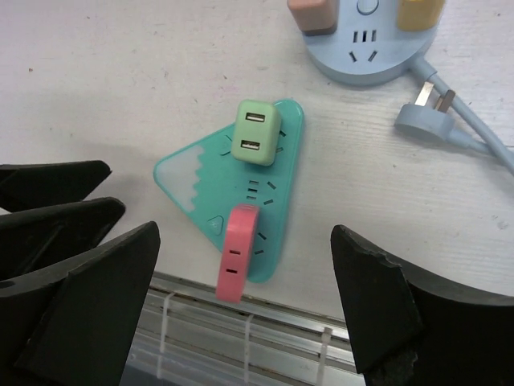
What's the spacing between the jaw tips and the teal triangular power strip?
119 mm
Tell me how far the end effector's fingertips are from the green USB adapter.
86 mm
